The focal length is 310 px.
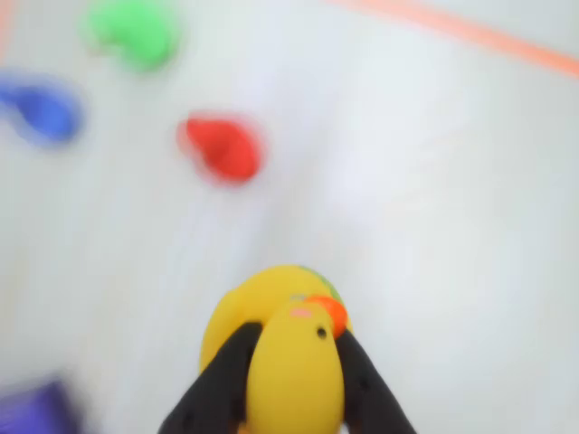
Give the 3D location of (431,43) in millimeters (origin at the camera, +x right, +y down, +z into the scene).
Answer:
(136, -157, 254)

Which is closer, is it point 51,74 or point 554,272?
point 554,272

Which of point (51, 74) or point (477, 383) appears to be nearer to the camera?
point (477, 383)

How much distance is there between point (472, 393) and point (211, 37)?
353 millimetres

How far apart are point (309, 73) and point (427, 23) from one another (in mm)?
102

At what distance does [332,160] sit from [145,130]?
16.8 cm

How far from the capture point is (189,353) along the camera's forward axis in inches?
9.80

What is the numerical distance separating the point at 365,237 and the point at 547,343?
141 mm

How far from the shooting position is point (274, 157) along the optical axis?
0.261 meters

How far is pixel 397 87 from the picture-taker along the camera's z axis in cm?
25.4

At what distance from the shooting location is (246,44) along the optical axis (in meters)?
0.279

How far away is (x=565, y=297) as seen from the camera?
216mm

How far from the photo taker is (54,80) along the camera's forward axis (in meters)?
0.302

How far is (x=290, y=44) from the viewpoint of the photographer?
0.897 feet

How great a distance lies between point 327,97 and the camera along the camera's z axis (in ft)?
0.860

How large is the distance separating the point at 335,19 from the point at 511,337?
0.933ft

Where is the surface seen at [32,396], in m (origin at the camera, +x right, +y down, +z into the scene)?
(-0.186, 0.128, 0.251)

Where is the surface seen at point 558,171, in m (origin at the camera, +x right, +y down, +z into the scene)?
(0.217, -0.049, 0.228)

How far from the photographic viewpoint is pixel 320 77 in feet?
0.870

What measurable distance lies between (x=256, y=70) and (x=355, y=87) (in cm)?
8.6
